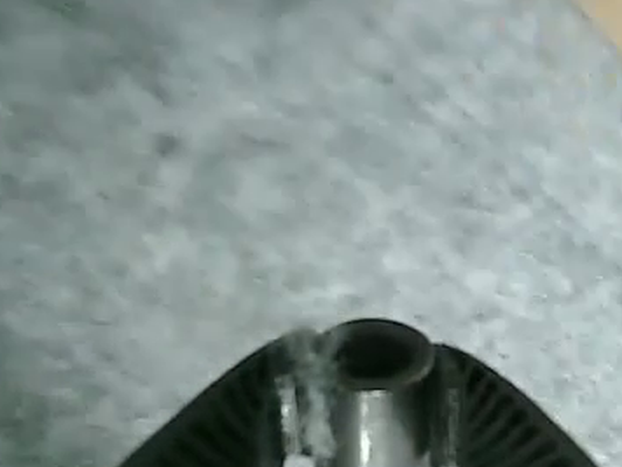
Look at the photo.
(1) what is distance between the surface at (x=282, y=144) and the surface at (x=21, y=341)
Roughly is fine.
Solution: 0.10 meters
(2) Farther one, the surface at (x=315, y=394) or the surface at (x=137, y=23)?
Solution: The surface at (x=137, y=23)
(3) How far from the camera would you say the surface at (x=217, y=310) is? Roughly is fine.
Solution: 0.25 meters
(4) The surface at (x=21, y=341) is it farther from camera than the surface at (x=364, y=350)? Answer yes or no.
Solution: Yes
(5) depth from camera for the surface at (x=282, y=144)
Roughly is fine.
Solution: 0.23 meters
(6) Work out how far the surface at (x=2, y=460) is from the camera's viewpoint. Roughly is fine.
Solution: 0.26 meters
